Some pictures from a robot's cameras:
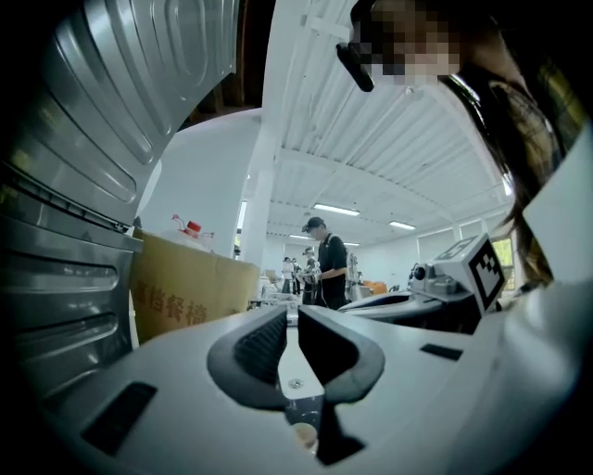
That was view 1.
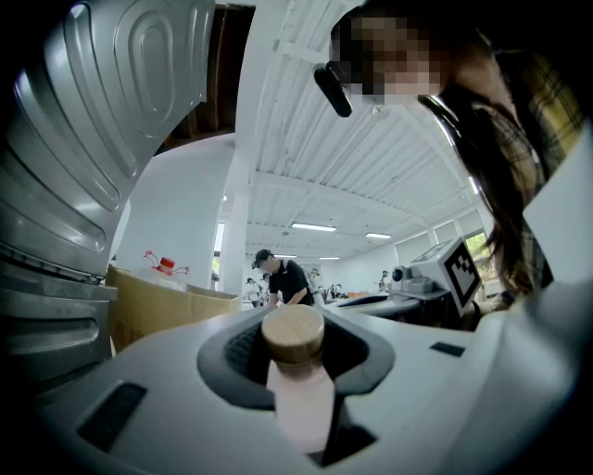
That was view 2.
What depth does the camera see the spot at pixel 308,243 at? 14.3 feet
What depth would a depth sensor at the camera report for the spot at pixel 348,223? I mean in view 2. 12.1 feet
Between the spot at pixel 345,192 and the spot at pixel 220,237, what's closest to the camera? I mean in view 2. the spot at pixel 345,192
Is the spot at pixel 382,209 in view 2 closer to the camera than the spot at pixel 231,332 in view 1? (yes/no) no
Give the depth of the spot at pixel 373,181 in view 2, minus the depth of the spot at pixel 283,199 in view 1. -3.7 feet
